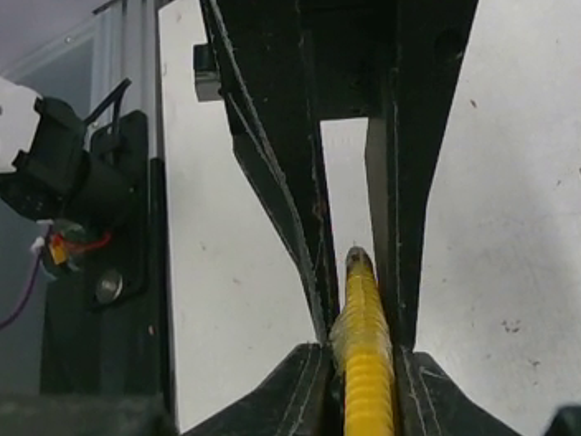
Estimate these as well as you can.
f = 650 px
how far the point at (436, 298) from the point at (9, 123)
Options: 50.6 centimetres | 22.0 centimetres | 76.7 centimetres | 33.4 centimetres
33.4 centimetres
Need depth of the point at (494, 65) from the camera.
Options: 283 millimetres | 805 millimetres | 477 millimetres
477 millimetres
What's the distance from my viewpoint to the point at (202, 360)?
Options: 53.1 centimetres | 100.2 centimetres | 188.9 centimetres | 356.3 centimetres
53.1 centimetres
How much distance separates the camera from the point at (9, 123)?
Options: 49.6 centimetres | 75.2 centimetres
49.6 centimetres
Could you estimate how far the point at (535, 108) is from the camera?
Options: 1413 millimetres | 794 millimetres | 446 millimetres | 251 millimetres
446 millimetres
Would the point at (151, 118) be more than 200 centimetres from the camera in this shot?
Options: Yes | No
No
